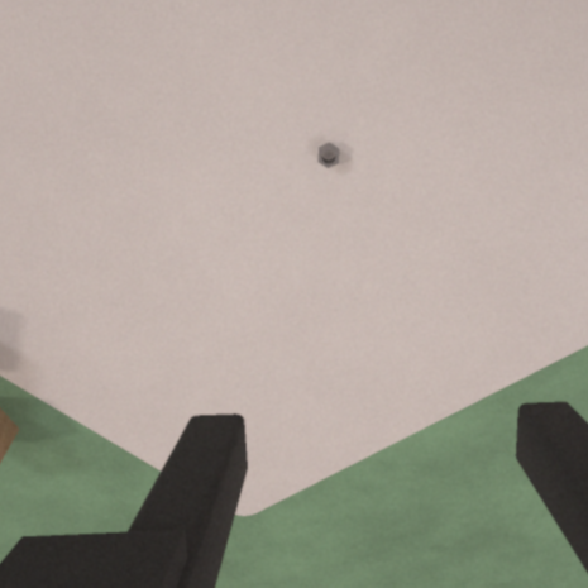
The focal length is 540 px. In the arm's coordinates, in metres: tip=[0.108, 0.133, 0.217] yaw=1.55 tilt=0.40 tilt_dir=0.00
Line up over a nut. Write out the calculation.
Nut: at (328, 162)
Going straight down, the gripper lands at: (349, 159)
Offset right in the image ≈ -0.011 m
Offset up in the image ≈ 0.001 m
Image right, in the arm's axes = (cos(yaw), sin(yaw)) = (cos(1.55), sin(1.55)) = (0.021, 1.000)
Image up, in the arm's axes = (-sin(yaw), cos(yaw)) = (-1.000, 0.021)
Move = offset right * image right + offset up * image up = -0.011 * (0.021, 1.000) + 0.001 * (-1.000, 0.021) = (-0.001, -0.011) m
Target = tip + move = (0.108, 0.133) + (-0.001, -0.011) = (0.107, 0.122) m
Distance to move = sqrt((-0.001)^2 + (-0.011)^2) = 0.011 m
Lined up before the move (within 0.02 m)? 0.011 < 0.02, so yes
